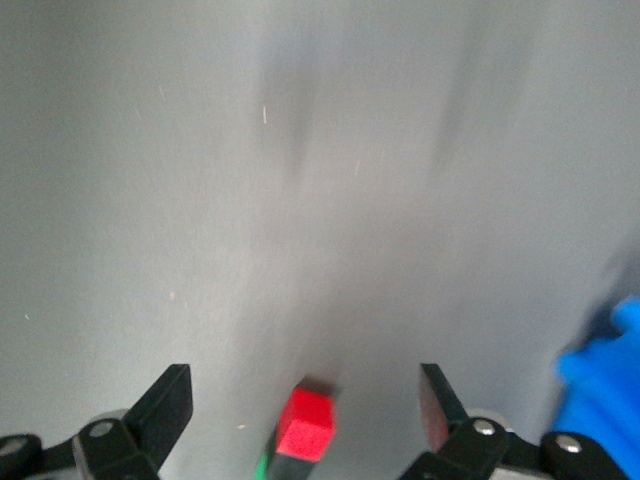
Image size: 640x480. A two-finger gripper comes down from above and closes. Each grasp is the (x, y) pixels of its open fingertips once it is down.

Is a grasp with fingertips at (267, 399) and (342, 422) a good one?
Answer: Yes

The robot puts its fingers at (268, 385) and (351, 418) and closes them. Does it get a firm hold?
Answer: Yes

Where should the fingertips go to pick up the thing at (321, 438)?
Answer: [[269, 411], [336, 422]]

